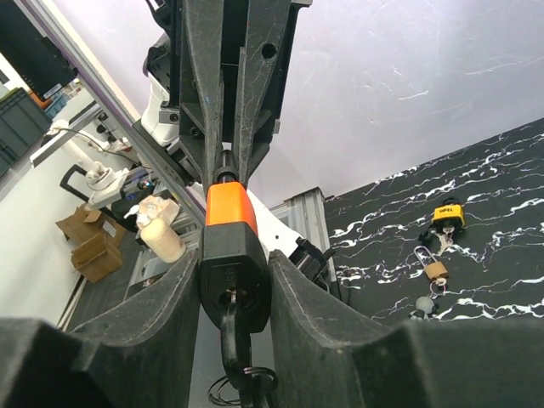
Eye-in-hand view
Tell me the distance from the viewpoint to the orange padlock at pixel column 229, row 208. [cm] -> approximately 13.4 cm
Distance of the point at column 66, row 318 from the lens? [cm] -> approximately 235.5 cm
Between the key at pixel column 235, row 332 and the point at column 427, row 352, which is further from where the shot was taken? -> the key at pixel column 235, row 332
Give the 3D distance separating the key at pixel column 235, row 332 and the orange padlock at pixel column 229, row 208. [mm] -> approximately 45 mm
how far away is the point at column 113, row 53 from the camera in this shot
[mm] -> approximately 706 mm
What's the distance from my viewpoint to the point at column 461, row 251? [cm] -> approximately 65.3 cm
